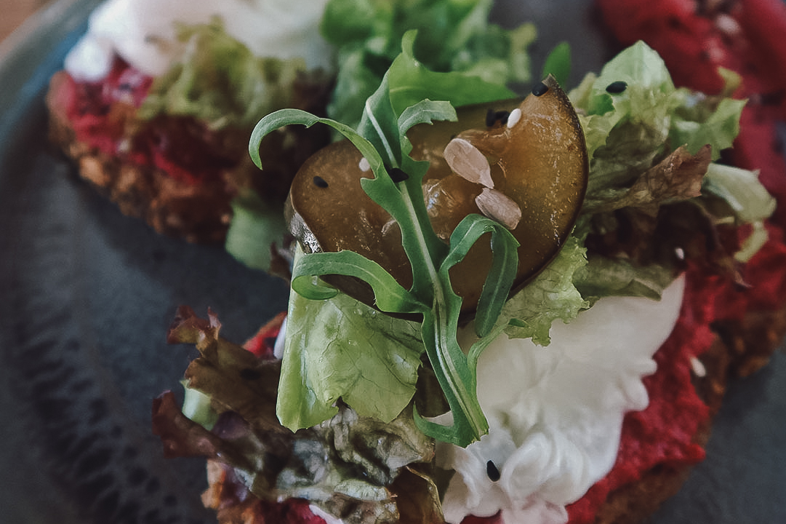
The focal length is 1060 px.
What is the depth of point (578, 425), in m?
0.186
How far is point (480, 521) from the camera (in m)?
0.185
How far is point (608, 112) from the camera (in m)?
0.196
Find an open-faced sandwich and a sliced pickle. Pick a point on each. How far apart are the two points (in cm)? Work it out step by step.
Open-faced sandwich: at (479, 361), depth ≈ 18.2 cm
Sliced pickle: at (448, 196), depth ≈ 17.6 cm
Difference across the image ≈ 2.9 cm
Depth difference = 18.2 - 17.6 = 0.6 cm
Distance = √(difference across the image² + depth difference²) = √(2.9² + 0.6²) = 3.0 cm
